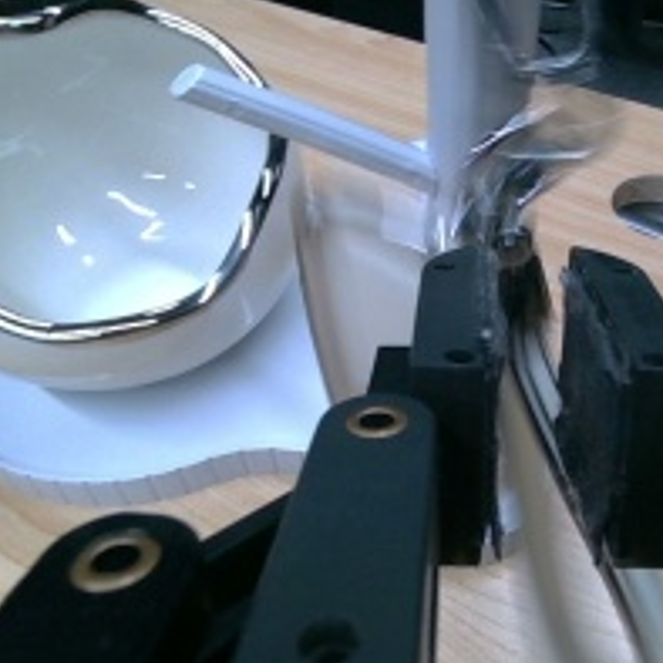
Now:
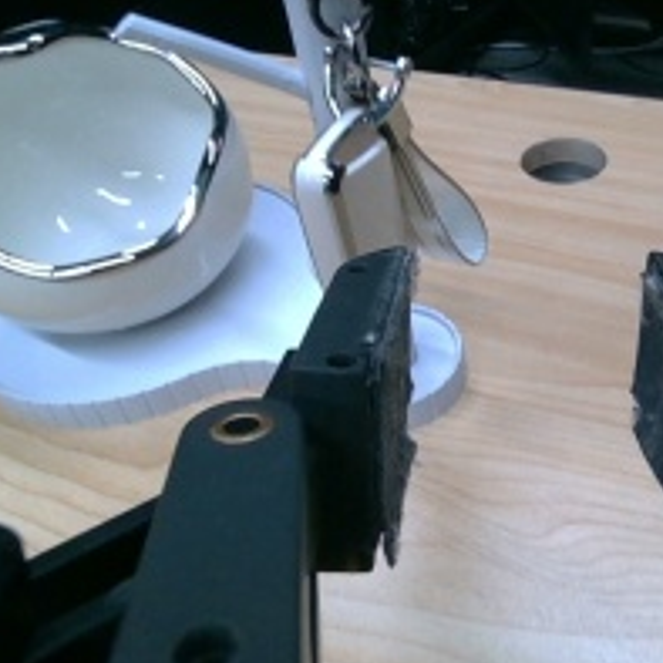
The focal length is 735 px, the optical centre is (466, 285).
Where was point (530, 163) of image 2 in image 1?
[619, 200]
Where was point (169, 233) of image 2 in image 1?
[204, 295]
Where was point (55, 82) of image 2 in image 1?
[73, 65]
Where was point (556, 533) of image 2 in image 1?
out of view
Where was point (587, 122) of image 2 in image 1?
out of view
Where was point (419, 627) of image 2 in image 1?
out of view
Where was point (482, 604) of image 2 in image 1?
out of view
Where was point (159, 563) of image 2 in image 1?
on the gripper
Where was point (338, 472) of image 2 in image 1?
on the gripper
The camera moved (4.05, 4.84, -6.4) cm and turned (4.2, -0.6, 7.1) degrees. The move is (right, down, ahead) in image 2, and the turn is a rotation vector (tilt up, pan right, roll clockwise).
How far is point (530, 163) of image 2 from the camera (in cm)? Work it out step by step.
Same point in image 1: (619, 200)
Lens distortion: small
Without the rotation = (619, 200) rotated by (-4.2, 0.6, -7.1) degrees = (618, 235)
Shift in x = 618 - 530 = 88 px
Pixels from centre = 618 - 466 = 152 px
Depth = (focal length * move right - pixels from centre * move ahead) / shift = (735 * 4.05 - 152 * (-6.4)) / 88 = (2976.75 - (-972.8)) / 88 = 3949.55 / 88 = 44.9 cm
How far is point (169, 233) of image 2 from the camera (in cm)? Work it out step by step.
Same point in image 1: (204, 295)
Lens distortion: small
Without the rotation = (204, 295) rotated by (-4.2, 0.6, -7.1) degrees = (218, 381)
Shift in y = 381 - 233 = 148 px
Pixels from centre = 381 - 285 = 96 px
Depth = (focal length * move down - pixels from centre * move ahead) / shift = (735 * 4.84 - 96 * (-6.4)) / 148 = (3557.4 - (-614.4)) / 148 = 4171.8 / 148 = 28.2 cm
